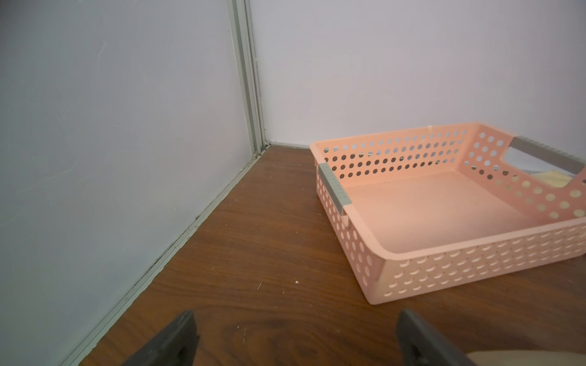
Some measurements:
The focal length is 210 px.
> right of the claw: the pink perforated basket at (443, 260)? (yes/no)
Yes
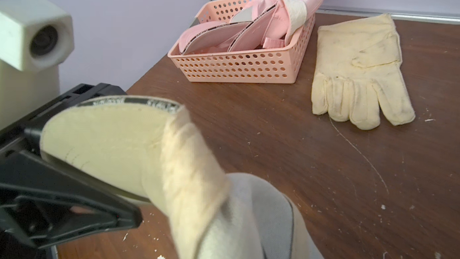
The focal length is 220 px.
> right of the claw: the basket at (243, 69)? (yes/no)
Yes
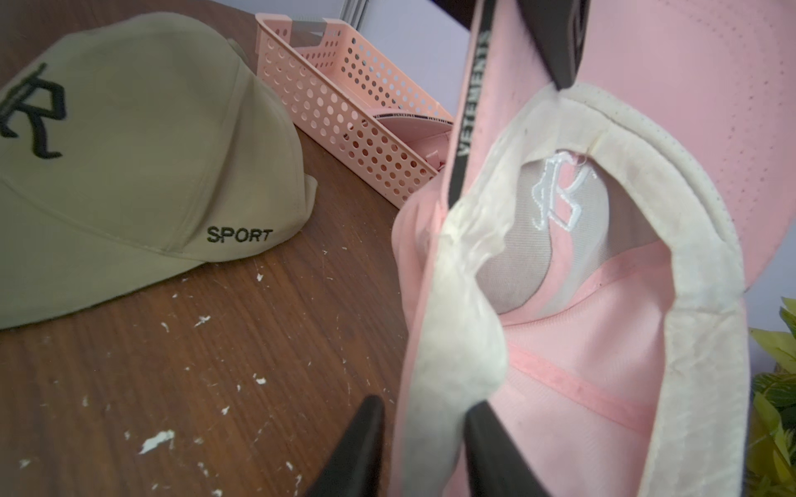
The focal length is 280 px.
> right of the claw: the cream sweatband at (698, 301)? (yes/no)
Yes
